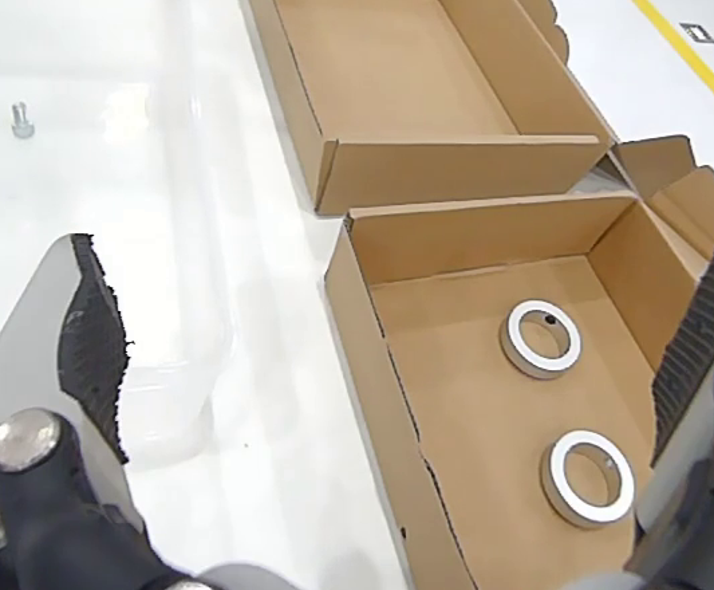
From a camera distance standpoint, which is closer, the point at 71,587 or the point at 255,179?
the point at 71,587

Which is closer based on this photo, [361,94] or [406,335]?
[406,335]

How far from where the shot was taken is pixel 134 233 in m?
0.400

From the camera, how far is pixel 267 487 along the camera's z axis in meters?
0.336

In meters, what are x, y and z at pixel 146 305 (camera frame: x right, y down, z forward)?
(-0.118, 0.004, 0.377)

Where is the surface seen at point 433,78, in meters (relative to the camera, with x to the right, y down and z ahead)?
(0.061, -0.193, 0.556)

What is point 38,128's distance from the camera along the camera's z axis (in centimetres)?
42.7

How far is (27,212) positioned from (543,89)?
0.388 metres

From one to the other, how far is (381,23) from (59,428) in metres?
0.569

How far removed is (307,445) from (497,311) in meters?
0.150

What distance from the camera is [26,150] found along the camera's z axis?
0.416m

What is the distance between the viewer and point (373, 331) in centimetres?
33.2

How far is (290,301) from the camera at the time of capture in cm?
39.6

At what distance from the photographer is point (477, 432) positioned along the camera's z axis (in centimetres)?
37.4

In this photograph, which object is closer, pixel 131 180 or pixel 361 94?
pixel 131 180

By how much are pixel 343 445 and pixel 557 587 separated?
0.426 ft

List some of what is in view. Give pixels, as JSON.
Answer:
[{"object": "rings", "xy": [545, 338]}]

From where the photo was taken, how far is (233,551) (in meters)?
0.318
